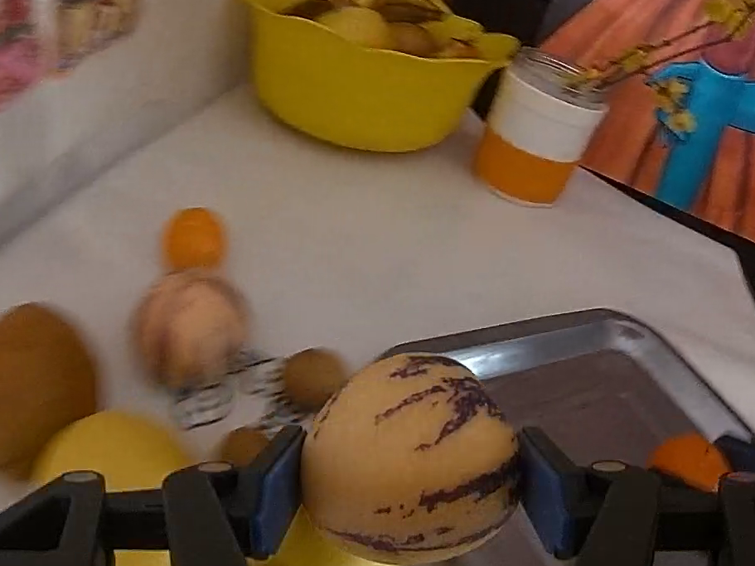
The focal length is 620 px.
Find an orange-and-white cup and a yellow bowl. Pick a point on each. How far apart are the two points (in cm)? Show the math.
Orange-and-white cup: pixel (541, 126), depth ≈ 42.5 cm
Yellow bowl: pixel (344, 92), depth ≈ 39.3 cm
Gap across the image ≈ 13.9 cm
Depth gap = 42.5 - 39.3 = 3.2 cm
Straight-line distance = sqrt(gap across the image^2 + depth gap^2) = sqrt(13.9^2 + 3.2^2) = 14.3 cm
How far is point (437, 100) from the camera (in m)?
0.412
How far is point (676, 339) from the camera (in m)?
0.377
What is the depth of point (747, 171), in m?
0.780
